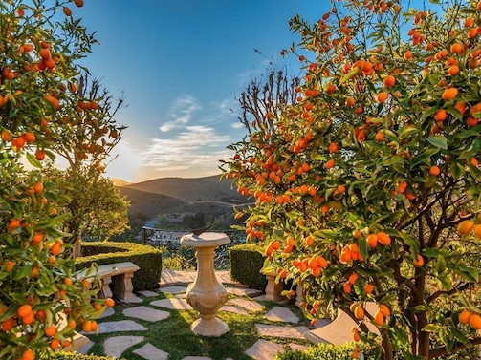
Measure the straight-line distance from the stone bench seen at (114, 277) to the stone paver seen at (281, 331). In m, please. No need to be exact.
2.0m
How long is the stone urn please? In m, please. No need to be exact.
0.9m
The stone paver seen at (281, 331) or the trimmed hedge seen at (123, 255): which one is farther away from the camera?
The trimmed hedge
